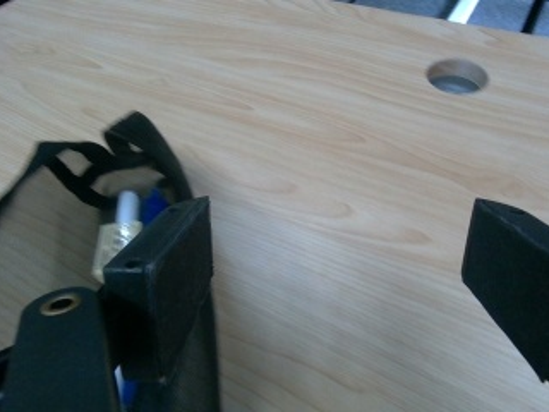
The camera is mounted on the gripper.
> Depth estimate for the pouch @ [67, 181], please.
23.5 cm
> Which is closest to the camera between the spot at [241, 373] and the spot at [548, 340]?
the spot at [548, 340]
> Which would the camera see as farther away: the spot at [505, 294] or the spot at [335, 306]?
the spot at [335, 306]
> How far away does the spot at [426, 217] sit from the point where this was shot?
22.7 cm
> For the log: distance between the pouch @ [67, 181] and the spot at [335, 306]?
17.7 cm
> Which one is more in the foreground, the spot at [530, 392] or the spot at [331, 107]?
the spot at [530, 392]
